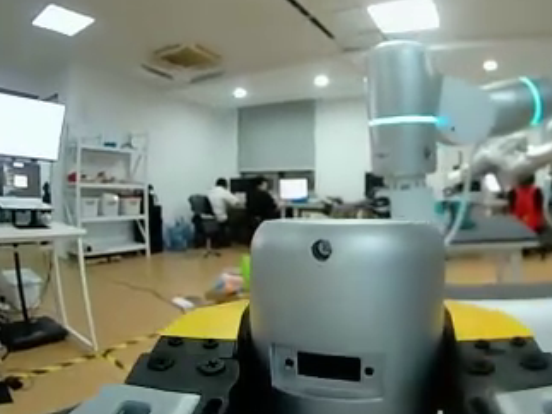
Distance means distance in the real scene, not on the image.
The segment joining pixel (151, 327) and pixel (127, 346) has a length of 14 in.
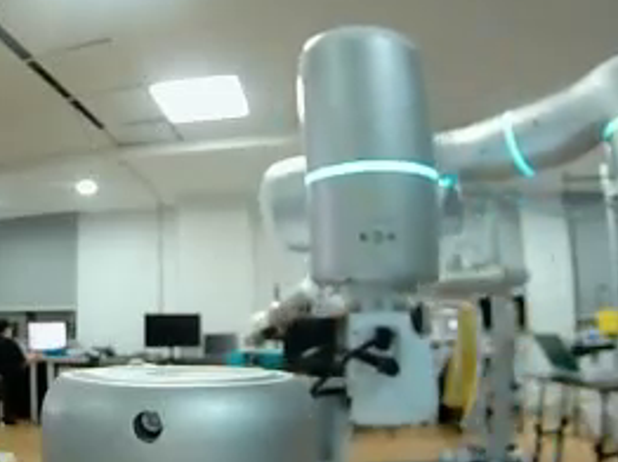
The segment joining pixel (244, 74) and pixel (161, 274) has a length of 104 in.
